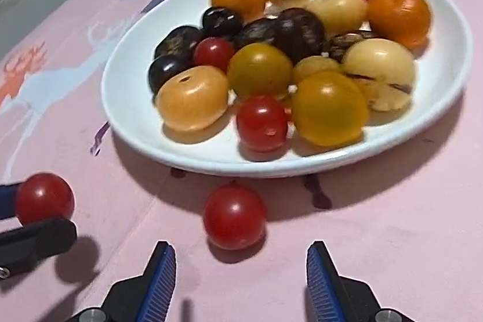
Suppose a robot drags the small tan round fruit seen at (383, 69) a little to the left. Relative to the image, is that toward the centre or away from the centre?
Toward the centre
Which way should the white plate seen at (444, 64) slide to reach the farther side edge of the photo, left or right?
Left
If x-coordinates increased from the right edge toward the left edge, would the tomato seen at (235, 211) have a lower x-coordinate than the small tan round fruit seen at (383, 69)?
No
